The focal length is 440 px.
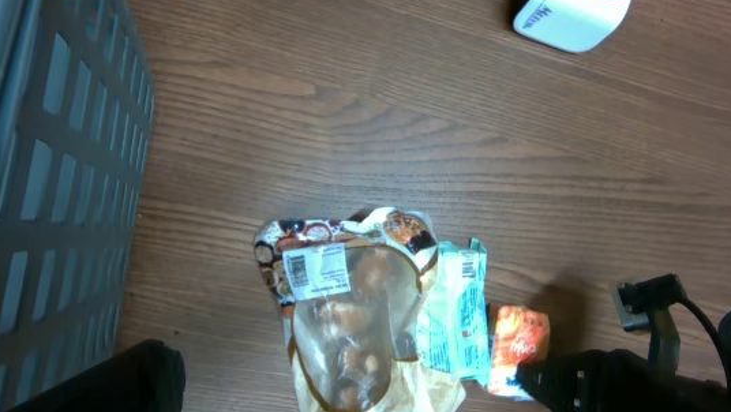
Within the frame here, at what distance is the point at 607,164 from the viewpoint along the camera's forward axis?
44.0 centimetres

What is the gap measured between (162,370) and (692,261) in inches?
20.97

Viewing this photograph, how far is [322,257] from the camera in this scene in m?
0.345

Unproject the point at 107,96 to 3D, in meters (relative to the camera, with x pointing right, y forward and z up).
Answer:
(-0.122, 0.216, 0.052)

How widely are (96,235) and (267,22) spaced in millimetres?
235

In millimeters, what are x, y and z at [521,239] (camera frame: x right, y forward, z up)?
(149, 414, -32)

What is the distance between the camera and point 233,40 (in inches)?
14.81

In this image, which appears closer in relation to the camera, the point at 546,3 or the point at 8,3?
the point at 8,3

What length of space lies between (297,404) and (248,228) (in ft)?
0.490

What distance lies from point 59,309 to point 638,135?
50.6cm

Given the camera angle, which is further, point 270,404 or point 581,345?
point 581,345

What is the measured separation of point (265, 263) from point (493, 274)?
20.4cm

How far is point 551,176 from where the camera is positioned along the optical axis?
42.6 cm

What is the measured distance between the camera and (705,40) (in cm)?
48.1

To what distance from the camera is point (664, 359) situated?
31.5cm

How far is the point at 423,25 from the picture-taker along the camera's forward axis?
0.412 meters

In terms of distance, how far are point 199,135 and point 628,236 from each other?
0.419 meters

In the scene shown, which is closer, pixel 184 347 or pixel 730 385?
pixel 730 385

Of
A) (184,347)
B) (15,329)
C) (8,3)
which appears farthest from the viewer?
(184,347)

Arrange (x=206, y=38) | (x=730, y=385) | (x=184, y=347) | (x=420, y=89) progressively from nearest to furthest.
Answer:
(x=730, y=385)
(x=184, y=347)
(x=206, y=38)
(x=420, y=89)

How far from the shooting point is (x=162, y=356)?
0.095 meters

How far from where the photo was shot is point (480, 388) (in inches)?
15.49

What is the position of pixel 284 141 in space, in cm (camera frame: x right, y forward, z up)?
(-6.7, 37.7, 5.4)
